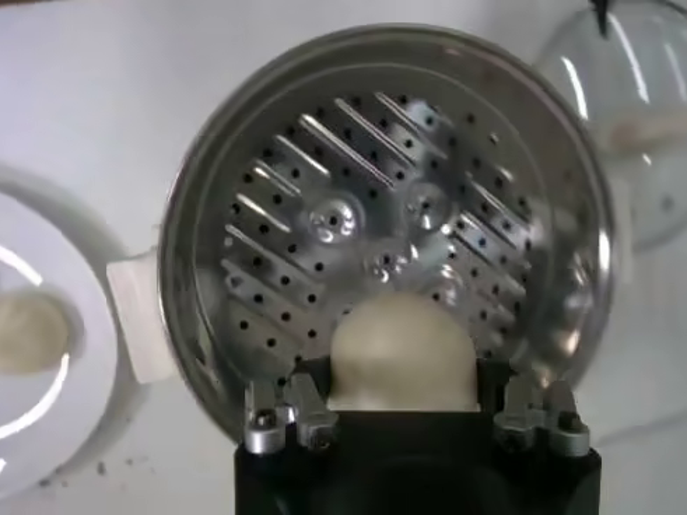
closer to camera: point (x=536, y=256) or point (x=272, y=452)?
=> I'd say point (x=272, y=452).
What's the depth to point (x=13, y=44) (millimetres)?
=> The depth is 429 mm.
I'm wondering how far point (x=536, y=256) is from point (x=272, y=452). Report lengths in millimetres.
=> 290 mm
